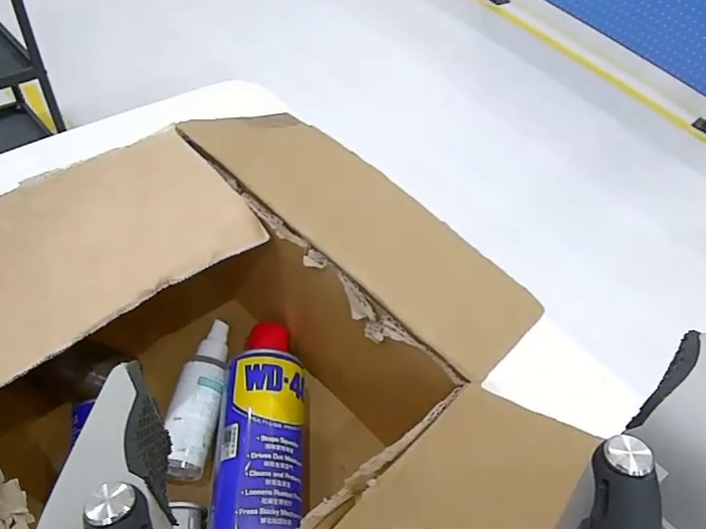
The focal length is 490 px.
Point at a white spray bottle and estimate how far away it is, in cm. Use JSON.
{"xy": [192, 423], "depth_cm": 37.4}
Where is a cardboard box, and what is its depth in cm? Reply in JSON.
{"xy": [437, 489], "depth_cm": 25.3}
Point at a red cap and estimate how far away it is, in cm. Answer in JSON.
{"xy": [267, 334], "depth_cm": 41.5}
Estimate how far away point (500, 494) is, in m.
0.247
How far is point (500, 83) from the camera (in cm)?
219.6
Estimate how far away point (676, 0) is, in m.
2.182
